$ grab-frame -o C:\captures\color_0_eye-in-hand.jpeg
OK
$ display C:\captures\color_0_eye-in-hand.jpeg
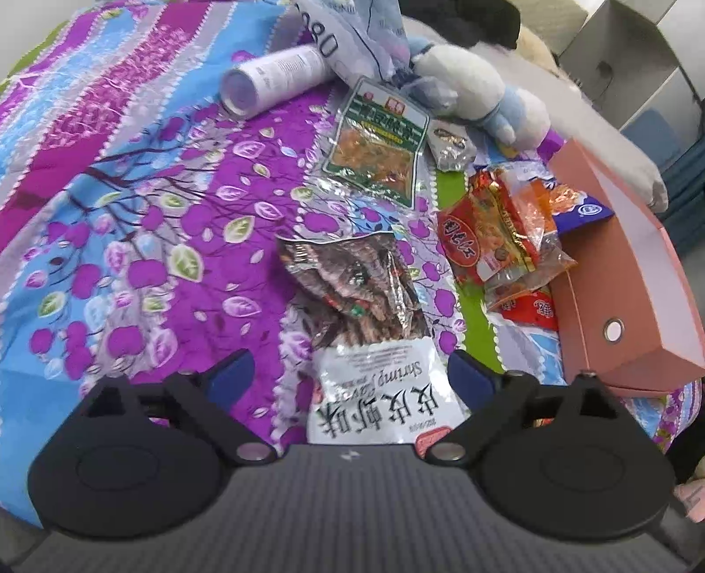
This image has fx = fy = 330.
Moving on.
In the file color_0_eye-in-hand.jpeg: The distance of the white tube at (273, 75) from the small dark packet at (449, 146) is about 21 centimetres.
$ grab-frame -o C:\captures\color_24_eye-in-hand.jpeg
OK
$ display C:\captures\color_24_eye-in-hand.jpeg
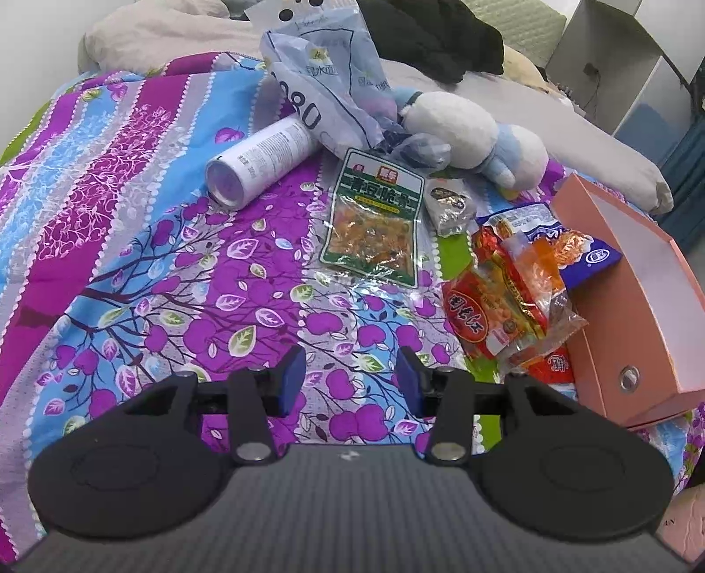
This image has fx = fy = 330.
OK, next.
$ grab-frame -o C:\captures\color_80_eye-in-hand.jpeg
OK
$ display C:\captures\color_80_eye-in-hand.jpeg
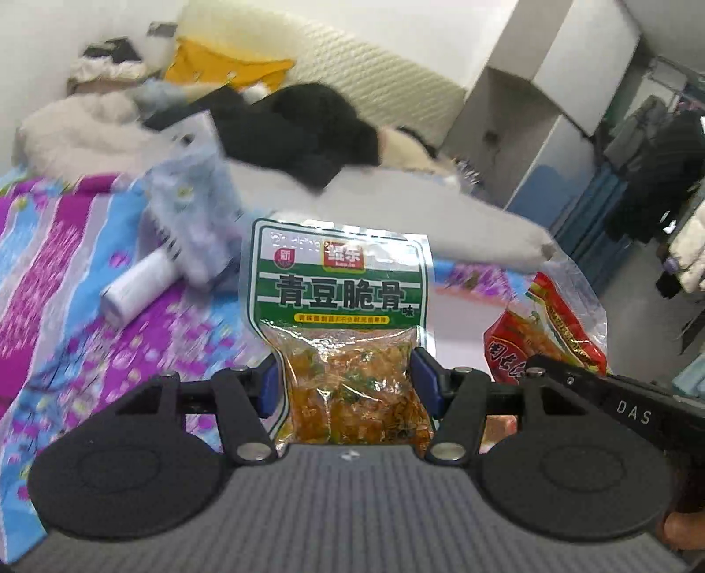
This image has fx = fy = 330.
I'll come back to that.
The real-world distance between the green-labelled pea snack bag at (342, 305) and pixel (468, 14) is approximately 234 centimetres.
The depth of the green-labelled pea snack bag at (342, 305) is 16 centimetres.
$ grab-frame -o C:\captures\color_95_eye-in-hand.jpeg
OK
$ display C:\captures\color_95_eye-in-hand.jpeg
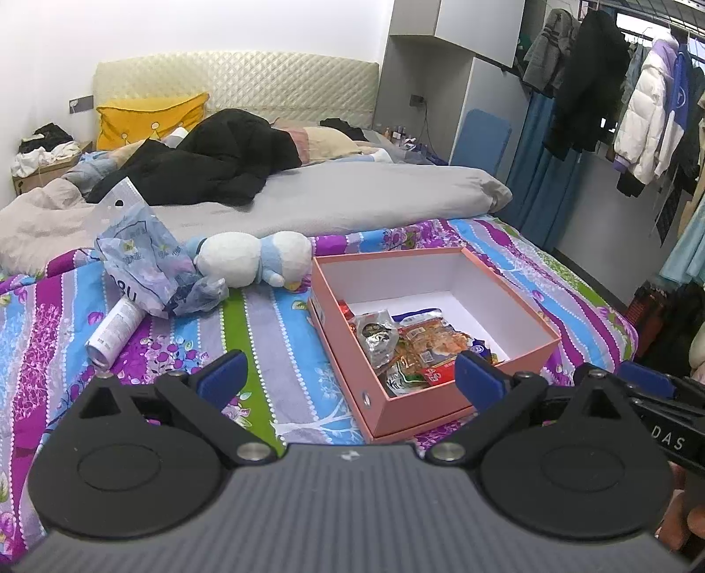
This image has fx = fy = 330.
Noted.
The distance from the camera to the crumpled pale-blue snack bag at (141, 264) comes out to 52 centimetres.
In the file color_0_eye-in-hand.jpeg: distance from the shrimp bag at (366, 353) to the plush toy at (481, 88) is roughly 39 centimetres
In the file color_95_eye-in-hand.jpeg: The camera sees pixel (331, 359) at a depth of 52 centimetres.
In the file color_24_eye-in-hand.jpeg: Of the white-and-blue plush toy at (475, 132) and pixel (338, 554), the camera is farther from the white-and-blue plush toy at (475, 132).
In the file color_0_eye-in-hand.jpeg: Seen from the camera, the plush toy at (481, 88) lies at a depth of 37 centimetres.
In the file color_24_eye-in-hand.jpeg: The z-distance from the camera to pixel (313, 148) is 37 centimetres.
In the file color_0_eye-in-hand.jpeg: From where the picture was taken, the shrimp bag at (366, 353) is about 20 centimetres away.
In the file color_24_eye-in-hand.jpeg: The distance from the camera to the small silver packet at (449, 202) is 36 centimetres.
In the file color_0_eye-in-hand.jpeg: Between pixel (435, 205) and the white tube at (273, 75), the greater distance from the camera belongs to pixel (435, 205).
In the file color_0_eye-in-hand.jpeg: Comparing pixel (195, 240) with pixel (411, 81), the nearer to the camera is pixel (195, 240).
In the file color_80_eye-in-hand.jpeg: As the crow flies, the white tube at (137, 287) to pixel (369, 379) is 38 centimetres.
